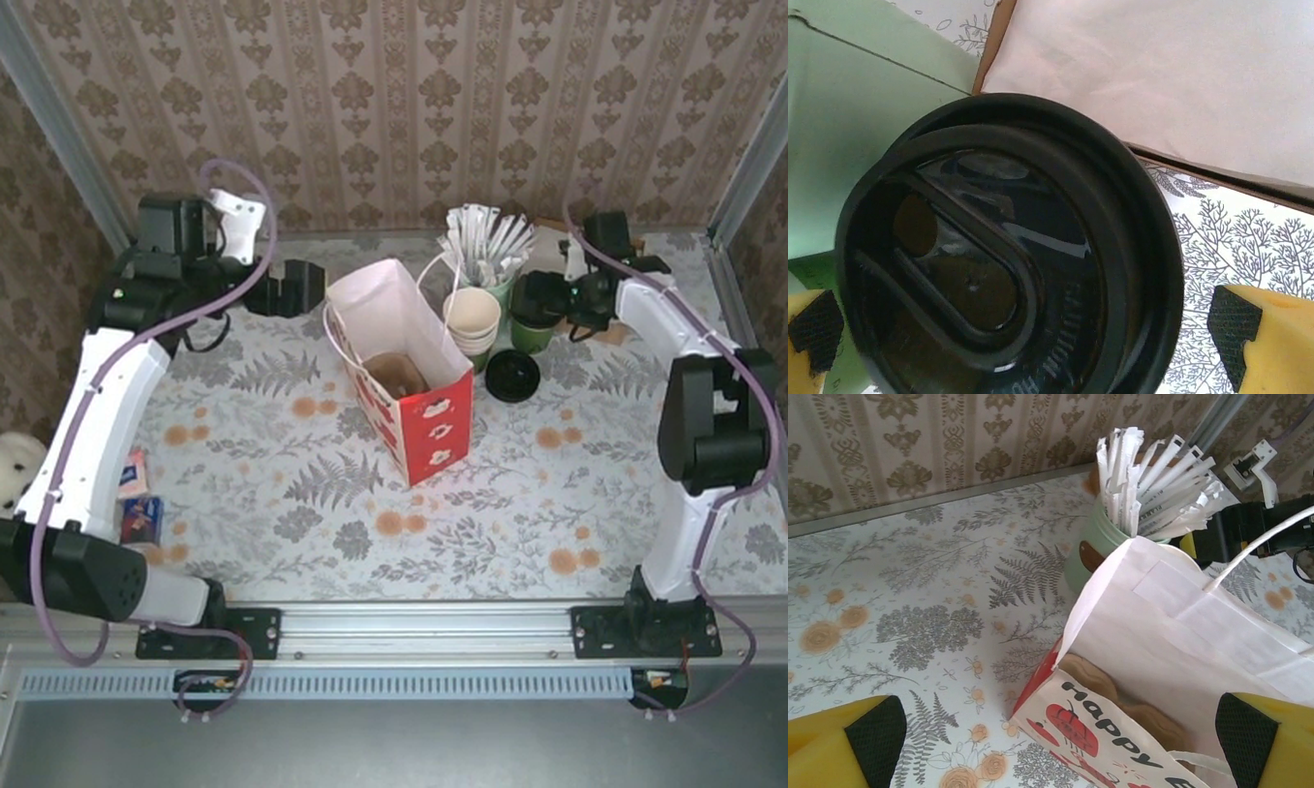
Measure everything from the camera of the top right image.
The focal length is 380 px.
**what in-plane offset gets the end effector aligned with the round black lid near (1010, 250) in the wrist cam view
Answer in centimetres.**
left by 0.4 centimetres, up by 2.2 centimetres

